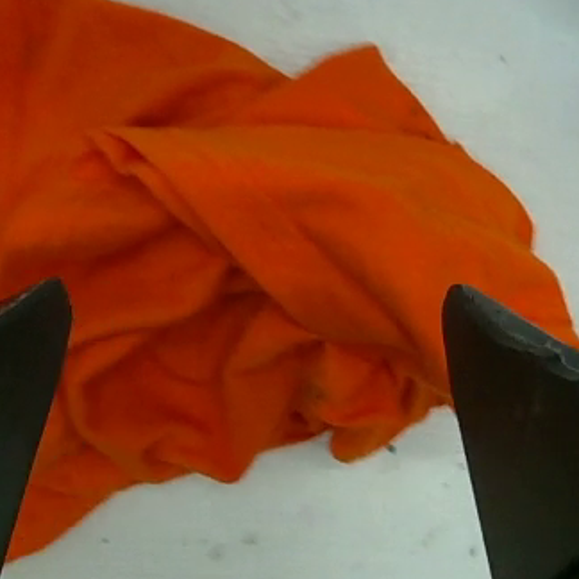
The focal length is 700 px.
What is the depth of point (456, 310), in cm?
14.3
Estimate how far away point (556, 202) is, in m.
0.305
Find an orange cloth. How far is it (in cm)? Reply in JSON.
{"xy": [256, 231], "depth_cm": 21.1}
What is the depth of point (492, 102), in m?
0.301
